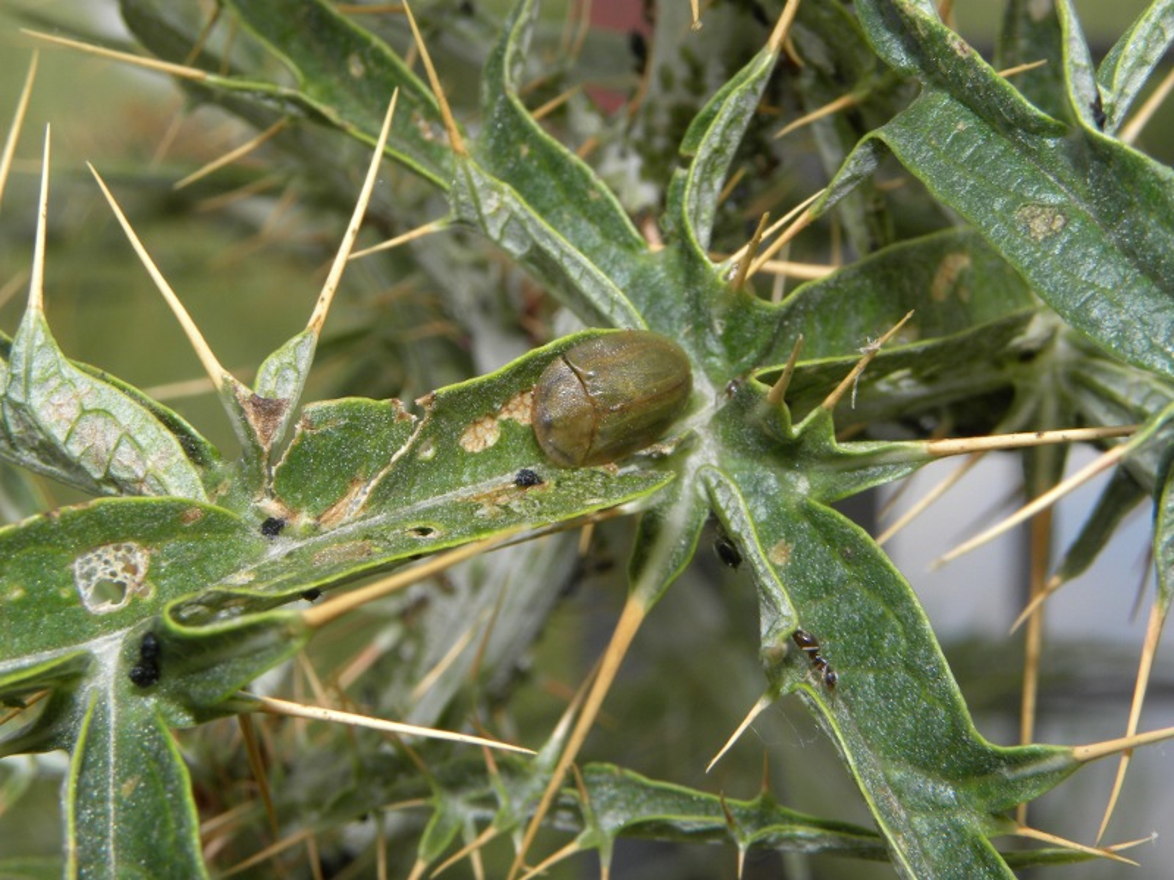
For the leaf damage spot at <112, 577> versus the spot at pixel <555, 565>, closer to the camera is the leaf damage spot at <112, 577>.
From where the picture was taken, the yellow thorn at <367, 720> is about eight centimetres away.
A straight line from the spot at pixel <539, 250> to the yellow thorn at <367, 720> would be three centimetres long.
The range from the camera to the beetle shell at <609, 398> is eight centimetres.
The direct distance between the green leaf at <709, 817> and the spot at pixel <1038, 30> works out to five centimetres.
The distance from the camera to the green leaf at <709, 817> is nine centimetres.
